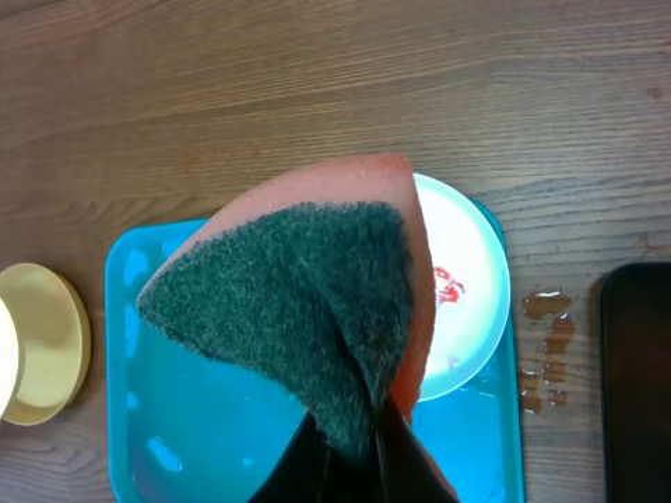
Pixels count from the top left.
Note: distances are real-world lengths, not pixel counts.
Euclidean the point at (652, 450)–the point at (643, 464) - 1.2 centimeters
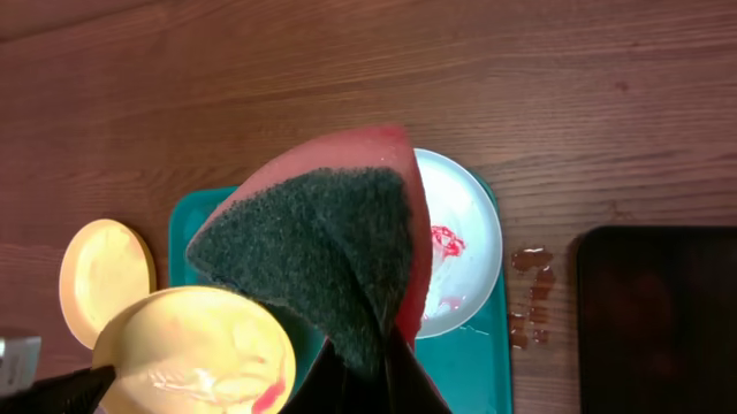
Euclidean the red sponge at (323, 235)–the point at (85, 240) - 61.1 centimeters
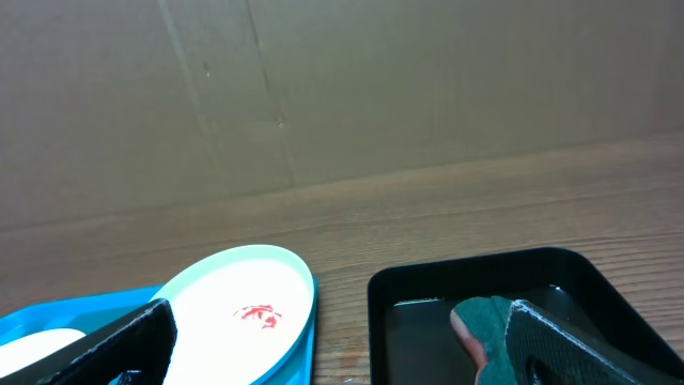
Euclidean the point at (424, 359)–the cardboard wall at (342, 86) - 42.7 centimeters
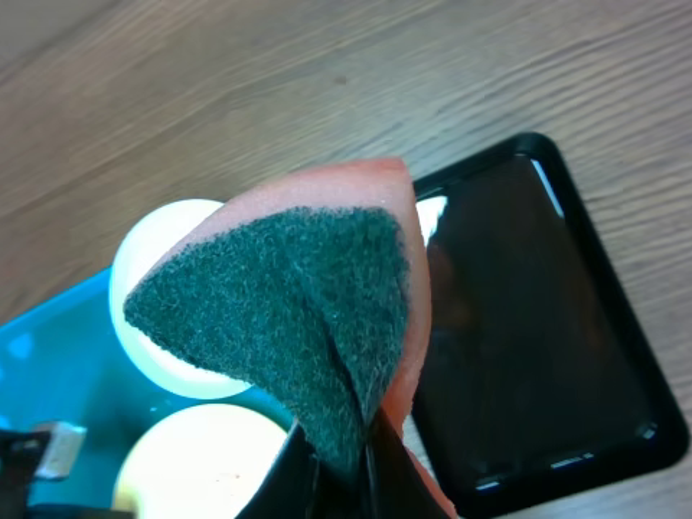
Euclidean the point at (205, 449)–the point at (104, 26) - 45.6 centimeters
